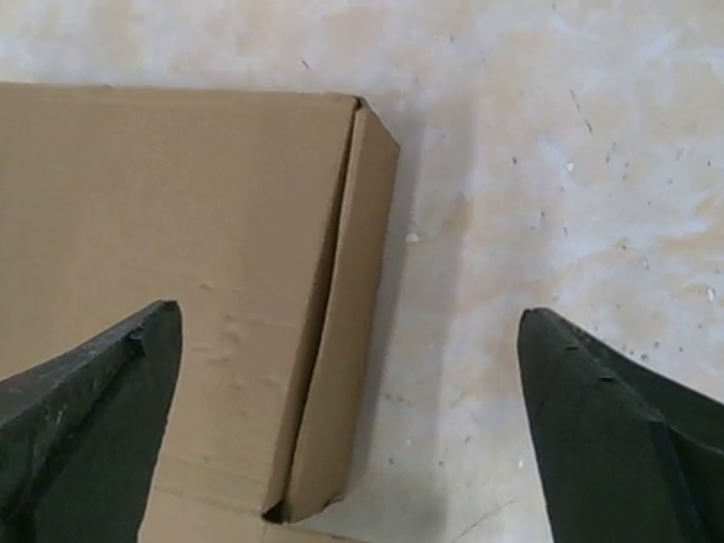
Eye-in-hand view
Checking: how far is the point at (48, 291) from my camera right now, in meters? It's 0.34 m away.
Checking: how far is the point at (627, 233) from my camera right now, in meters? It's 0.32 m away.
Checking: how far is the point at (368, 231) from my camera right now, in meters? It's 0.32 m away.
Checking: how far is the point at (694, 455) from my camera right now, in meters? It's 0.08 m away.
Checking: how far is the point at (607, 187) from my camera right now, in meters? It's 0.32 m away.
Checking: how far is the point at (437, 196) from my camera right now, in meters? It's 0.35 m away.
